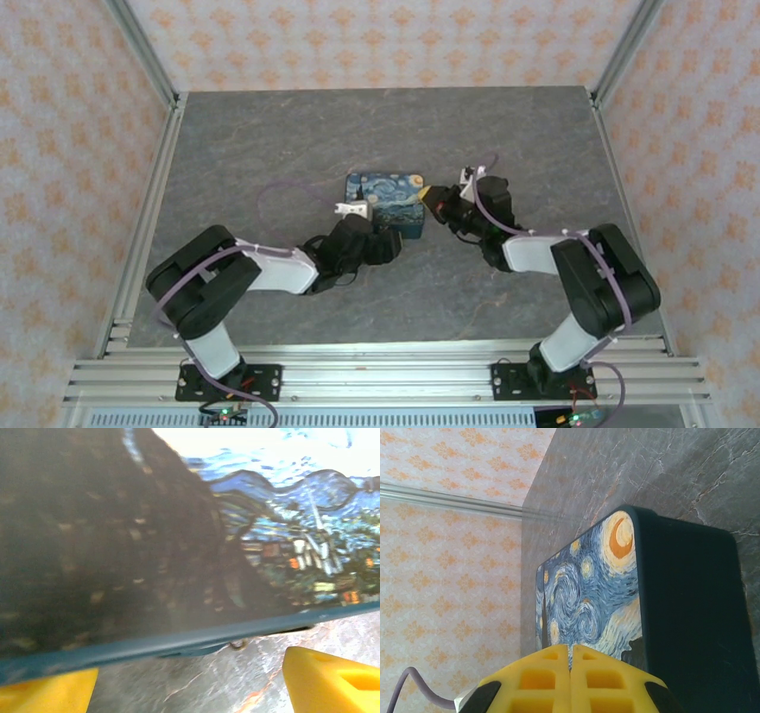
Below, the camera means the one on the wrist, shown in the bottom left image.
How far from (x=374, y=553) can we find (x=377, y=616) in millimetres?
173

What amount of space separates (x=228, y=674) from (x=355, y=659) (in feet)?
0.382

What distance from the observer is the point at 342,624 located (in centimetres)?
17.8

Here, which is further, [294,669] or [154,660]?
[154,660]

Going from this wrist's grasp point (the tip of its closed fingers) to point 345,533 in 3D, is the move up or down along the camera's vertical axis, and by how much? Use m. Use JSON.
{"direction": "up", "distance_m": 0.046}

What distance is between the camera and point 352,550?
6.9 centimetres

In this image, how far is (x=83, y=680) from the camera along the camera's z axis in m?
0.083

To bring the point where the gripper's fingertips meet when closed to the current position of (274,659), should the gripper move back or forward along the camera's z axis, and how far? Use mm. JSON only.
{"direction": "forward", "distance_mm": 46}

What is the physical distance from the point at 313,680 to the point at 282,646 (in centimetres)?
7.7

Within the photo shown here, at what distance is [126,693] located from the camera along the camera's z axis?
0.327 ft

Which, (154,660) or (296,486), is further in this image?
(154,660)

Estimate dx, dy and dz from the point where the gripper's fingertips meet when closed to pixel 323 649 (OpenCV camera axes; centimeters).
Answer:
(9.4, 2.0, 6.8)

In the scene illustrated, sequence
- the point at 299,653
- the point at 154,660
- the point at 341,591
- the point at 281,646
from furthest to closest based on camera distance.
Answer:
the point at 281,646
the point at 154,660
the point at 299,653
the point at 341,591

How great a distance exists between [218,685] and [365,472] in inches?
4.51

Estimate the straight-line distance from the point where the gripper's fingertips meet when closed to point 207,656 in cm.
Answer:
3.1

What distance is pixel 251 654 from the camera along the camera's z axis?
5.25 inches

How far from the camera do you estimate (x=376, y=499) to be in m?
0.085

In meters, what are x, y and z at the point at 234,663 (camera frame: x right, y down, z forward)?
(0.026, 0.050, 0.127)

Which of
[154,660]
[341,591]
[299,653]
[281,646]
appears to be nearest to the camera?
[341,591]

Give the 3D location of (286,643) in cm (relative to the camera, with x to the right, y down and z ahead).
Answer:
(6.3, 4.6, 14.7)

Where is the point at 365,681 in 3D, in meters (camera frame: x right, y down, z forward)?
(0.053, 0.033, 0.069)

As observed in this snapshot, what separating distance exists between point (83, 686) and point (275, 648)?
10.9cm

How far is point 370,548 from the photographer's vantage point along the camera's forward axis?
7.4 centimetres

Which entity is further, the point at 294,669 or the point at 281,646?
the point at 281,646

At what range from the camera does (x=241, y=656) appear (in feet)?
0.427

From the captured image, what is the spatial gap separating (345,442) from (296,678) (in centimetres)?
9.1

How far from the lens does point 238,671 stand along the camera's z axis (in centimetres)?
12.7
